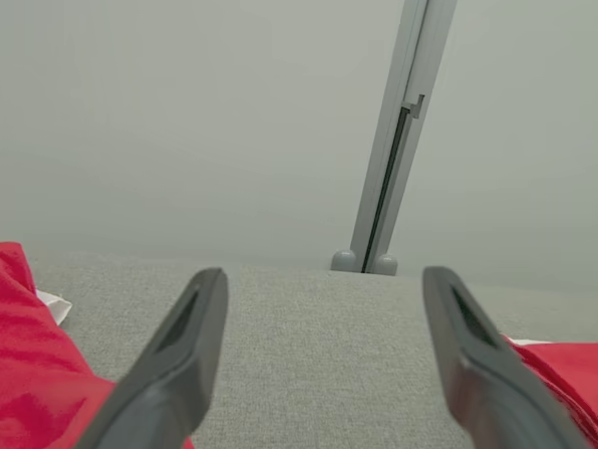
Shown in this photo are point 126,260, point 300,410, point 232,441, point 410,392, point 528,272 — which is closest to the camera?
point 232,441

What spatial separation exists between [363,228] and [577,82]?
0.394 meters

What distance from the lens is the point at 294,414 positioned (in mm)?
274

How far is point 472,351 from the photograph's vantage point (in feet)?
0.255

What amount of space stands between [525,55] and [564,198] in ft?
0.816

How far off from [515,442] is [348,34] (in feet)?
2.231

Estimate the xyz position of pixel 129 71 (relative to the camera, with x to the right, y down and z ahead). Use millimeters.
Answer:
(-222, -200, 675)

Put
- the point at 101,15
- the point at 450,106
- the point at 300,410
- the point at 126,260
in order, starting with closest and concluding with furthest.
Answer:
the point at 300,410, the point at 126,260, the point at 101,15, the point at 450,106

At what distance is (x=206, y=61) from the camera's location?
2.227 feet

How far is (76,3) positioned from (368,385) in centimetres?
59.6

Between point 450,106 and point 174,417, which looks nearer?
point 174,417

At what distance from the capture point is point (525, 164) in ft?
2.516

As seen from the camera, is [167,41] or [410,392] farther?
[167,41]

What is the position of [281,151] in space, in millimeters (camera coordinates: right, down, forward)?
(-24, -106, 733)

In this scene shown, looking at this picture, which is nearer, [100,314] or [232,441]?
[232,441]

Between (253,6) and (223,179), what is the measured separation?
239 mm

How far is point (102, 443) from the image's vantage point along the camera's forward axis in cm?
6.6

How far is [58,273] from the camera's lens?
15.64 inches

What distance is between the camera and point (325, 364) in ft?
1.050

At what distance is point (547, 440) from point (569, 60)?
0.794m

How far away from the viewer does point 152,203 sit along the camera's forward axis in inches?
29.47

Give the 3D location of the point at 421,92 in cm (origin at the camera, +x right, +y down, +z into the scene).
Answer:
(18.0, -19.1, 71.6)

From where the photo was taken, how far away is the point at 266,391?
289 mm
